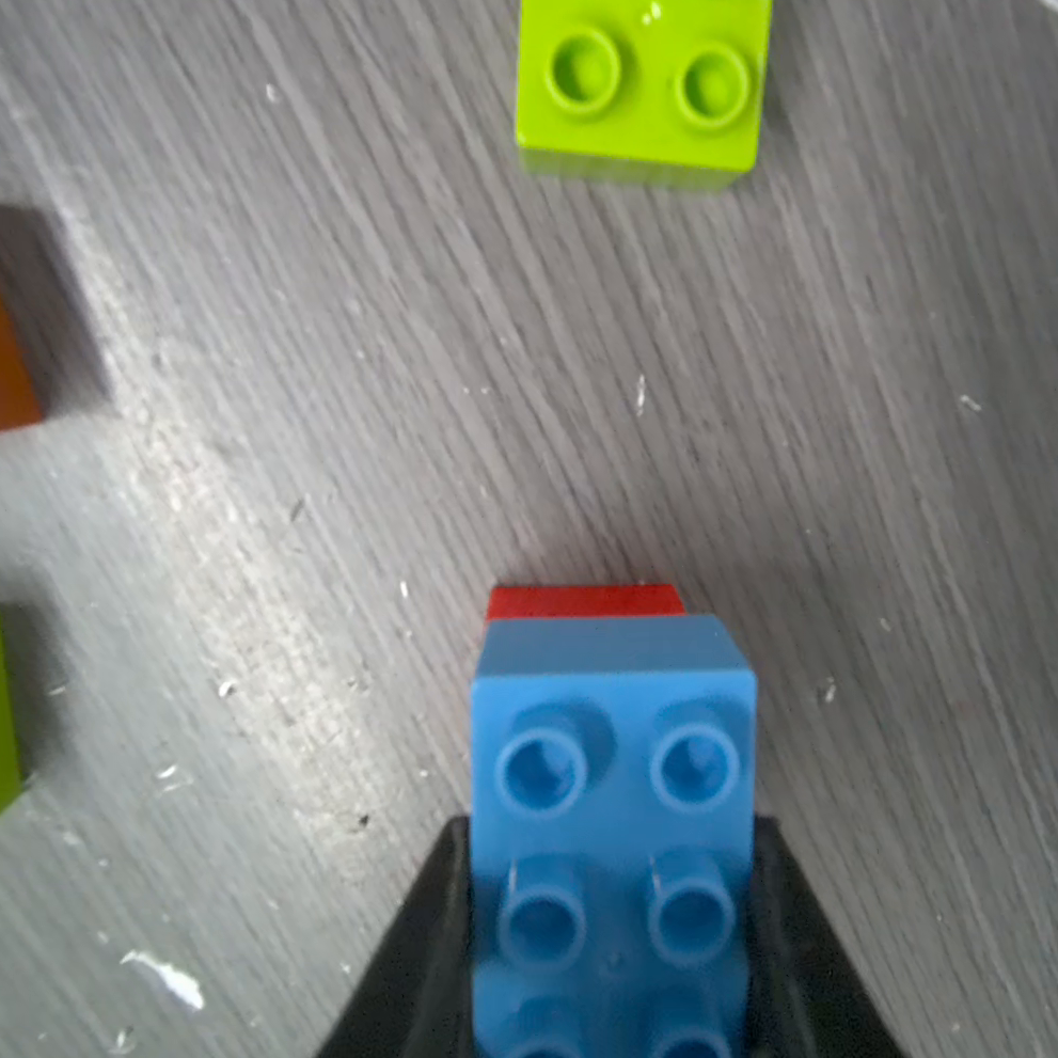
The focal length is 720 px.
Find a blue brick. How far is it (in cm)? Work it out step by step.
Pixel: (610, 708)
Edges: (471, 847), (751, 847)
Span in pixels = 751 - 471 = 280 px
Real span ~ 3.0 cm
Depth = focal length * real span / span in pixels = 720 * 3.0 / 280 = 7.7 cm
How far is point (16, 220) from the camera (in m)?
0.106
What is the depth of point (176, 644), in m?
0.117
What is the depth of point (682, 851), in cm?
7.7
